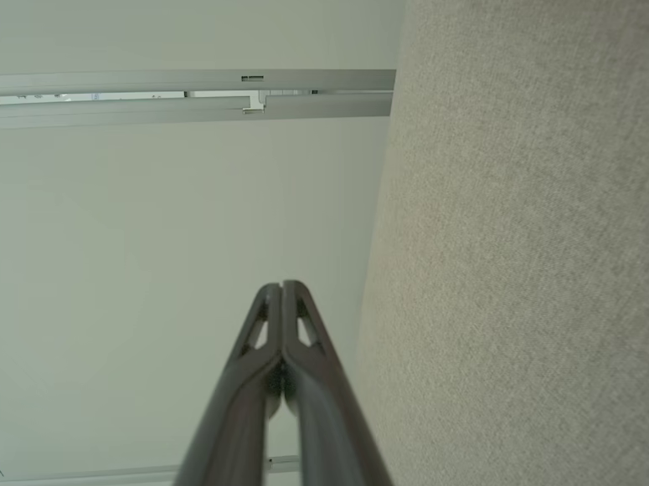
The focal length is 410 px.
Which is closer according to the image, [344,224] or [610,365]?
[610,365]

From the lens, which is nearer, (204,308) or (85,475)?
(204,308)

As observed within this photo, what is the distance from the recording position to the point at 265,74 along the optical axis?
0.65 meters

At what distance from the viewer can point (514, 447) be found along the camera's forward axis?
0.682 ft

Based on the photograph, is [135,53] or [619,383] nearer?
[619,383]

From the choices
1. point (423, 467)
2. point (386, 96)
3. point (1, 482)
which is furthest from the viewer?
point (1, 482)

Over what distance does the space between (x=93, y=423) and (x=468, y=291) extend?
3.595ft

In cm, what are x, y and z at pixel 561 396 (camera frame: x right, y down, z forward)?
(9.7, 6.3, 17.9)

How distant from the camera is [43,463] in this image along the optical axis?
103.3 cm

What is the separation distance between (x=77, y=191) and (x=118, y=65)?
232 millimetres

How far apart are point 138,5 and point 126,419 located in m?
0.94

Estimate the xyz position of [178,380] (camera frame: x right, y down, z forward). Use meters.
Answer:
(-0.351, 0.334, 0.947)

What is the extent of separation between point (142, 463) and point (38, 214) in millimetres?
798

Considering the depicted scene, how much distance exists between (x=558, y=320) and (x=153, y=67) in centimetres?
64.1

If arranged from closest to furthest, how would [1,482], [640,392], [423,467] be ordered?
[640,392] < [423,467] < [1,482]

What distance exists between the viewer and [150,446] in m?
1.06

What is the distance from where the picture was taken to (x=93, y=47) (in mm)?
586

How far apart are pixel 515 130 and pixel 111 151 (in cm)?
64.5

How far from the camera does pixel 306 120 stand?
2.292 feet

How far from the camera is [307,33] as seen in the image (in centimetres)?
63.6

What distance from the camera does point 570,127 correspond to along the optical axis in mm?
173

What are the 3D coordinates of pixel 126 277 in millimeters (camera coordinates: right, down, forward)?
(-397, 69, 784)

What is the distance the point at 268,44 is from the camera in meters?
0.63
